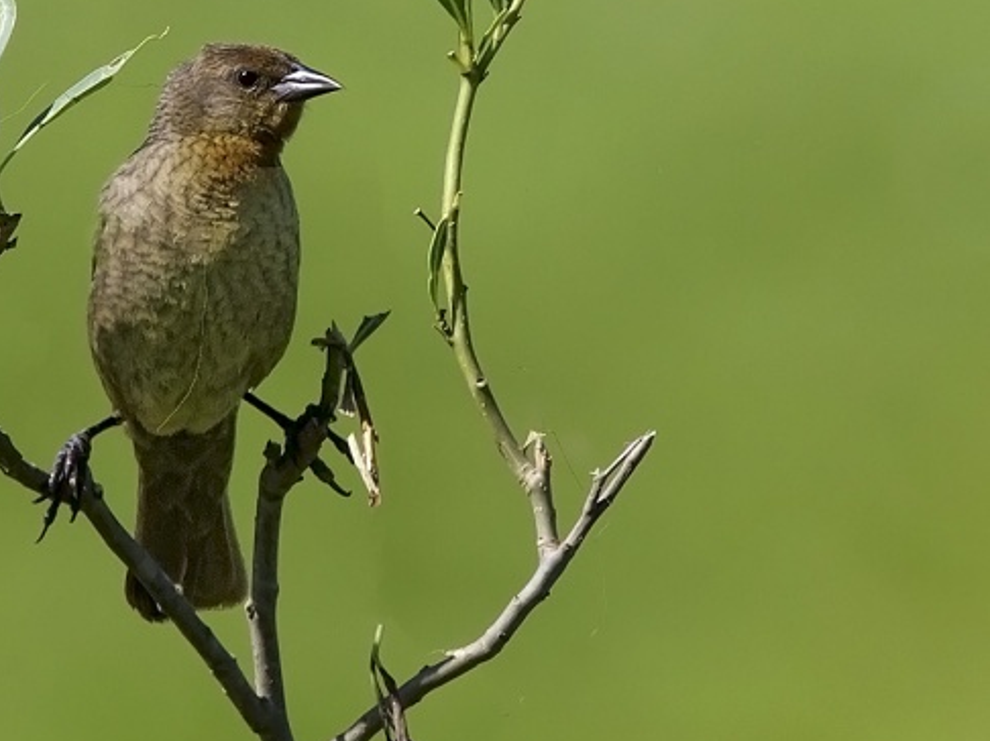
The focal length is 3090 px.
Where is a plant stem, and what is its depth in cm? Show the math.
Pixel: (459, 281)
Edges: (463, 74), (516, 477)
Size in the image = √((516 − 463)² + (477 − 74)²) = 406 px
Real size ≈ 11.2 cm
Distance = focal length × real size / size in the image = 3090 × 11.2 / 406 = 85.2 cm
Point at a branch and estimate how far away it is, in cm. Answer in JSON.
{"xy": [92, 495], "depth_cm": 92.1}
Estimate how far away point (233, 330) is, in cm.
121.4
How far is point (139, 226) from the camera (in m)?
1.24
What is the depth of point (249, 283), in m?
1.22
